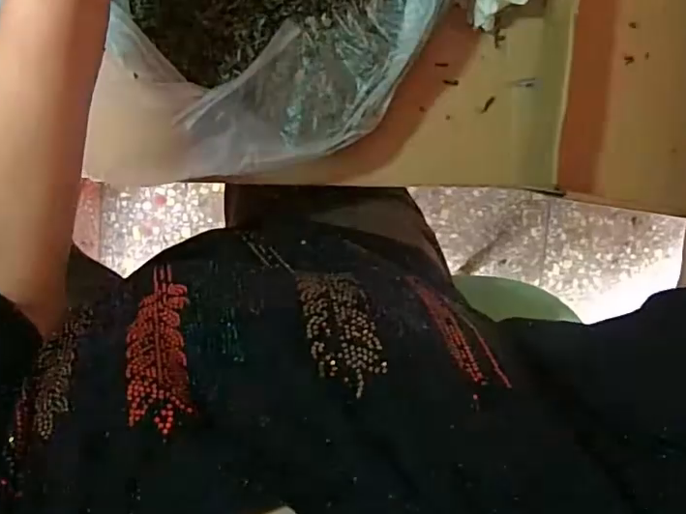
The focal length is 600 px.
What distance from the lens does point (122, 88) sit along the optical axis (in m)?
0.346

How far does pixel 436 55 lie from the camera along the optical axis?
0.409 metres

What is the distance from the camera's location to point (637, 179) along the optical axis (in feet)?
1.411

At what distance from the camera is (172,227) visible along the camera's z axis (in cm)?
95.4

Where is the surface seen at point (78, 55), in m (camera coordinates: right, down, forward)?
(-0.131, -0.089, 0.254)

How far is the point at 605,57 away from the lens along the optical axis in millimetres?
416

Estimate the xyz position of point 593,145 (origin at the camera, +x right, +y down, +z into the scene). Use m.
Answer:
(0.193, -0.084, 0.424)

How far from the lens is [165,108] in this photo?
34.4cm

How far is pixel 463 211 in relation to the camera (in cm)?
97.8

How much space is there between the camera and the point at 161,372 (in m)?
0.225

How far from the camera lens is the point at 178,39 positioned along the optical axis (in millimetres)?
347

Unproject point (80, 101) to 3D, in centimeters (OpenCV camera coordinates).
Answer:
(-13.3, -7.1, 26.7)
